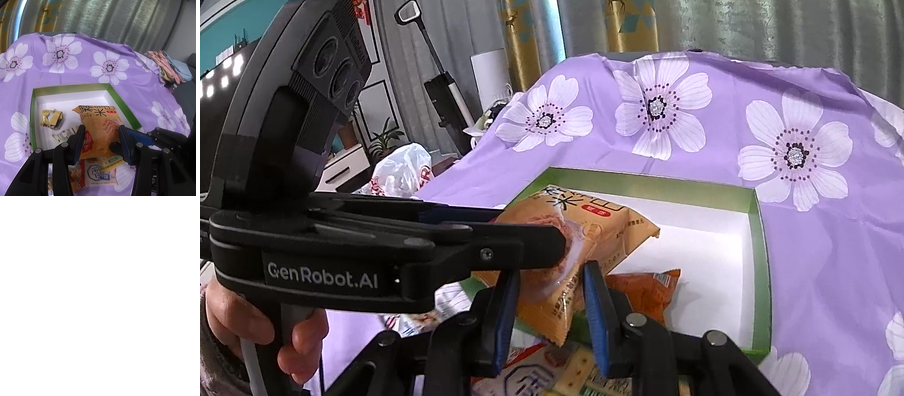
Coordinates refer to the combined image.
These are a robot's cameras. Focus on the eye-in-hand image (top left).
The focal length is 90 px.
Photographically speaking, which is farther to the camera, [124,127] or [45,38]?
[45,38]

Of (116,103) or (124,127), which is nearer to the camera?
(124,127)

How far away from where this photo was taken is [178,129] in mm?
383

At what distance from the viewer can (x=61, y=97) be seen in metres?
0.292

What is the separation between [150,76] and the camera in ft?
1.831

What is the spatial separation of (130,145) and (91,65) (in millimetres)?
490

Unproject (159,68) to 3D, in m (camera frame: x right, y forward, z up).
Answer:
(0.480, 0.594, 0.243)

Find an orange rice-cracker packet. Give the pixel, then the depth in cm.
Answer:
(102, 120), 11.9 cm

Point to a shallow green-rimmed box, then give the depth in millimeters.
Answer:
(73,87), 289 millimeters

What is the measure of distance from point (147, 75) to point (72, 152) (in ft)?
2.084

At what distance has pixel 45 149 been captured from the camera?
0.587 feet

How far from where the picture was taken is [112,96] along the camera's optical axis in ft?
1.101

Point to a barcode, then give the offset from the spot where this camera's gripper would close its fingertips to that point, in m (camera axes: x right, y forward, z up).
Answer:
[65,134], offset (-0.089, 0.080, -0.047)

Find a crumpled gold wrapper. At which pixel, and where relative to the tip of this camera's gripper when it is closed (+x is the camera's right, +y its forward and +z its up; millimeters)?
(51, 119), offset (-119, 72, -8)

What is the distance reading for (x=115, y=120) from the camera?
12.8cm

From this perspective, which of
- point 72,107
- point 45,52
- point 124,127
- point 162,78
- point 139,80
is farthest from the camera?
point 162,78

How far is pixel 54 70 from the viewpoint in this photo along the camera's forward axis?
45.9cm

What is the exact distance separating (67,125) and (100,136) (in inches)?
7.08

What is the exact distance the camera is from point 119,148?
9.7cm

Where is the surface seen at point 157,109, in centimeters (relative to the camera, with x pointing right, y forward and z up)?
(33.1, 43.9, -6.2)

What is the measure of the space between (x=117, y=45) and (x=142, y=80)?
283 millimetres
